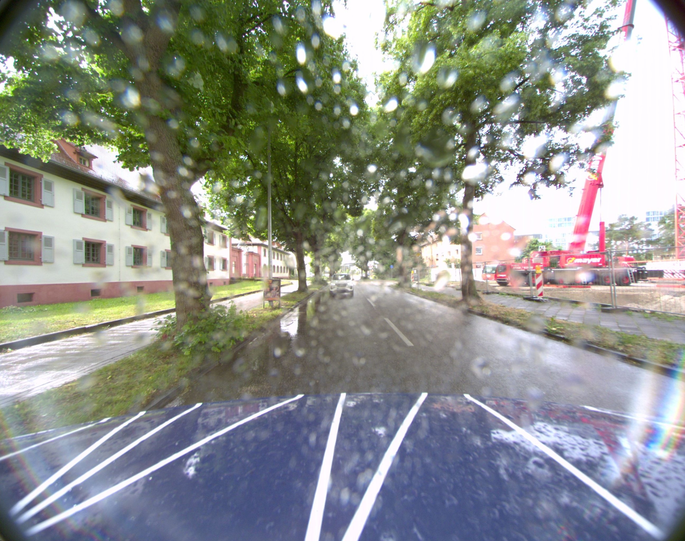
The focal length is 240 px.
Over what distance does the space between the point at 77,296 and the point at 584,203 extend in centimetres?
4458

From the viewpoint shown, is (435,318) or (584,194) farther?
(584,194)

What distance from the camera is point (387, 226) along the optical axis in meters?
24.5

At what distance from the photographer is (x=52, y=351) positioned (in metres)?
4.97

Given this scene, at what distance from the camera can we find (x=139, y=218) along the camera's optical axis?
1846 centimetres

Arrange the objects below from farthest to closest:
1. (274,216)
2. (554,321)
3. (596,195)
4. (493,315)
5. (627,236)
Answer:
(627,236) → (596,195) → (274,216) → (493,315) → (554,321)

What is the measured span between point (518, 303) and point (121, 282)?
23.8 meters

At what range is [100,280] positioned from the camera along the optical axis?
15081 millimetres

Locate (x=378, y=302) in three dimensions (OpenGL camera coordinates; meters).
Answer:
(1.83, -1.56, -12.80)

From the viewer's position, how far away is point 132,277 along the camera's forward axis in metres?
17.4

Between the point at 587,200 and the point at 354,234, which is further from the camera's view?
the point at 354,234

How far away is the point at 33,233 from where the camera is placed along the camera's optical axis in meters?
11.9

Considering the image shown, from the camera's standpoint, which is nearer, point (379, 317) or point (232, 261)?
point (379, 317)

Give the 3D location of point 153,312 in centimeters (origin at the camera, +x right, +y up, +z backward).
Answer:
(-690, -141, -871)

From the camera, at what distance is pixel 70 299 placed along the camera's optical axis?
13.3 m

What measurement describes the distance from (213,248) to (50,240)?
50.9 feet

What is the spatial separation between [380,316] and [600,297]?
2225 cm

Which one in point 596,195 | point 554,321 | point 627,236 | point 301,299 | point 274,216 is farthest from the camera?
point 627,236

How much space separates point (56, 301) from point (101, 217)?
220 inches

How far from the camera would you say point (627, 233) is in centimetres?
6223

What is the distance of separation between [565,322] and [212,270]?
30.0 meters

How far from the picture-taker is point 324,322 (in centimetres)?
793

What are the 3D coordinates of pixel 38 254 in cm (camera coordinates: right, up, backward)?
(-1530, 95, -1206)
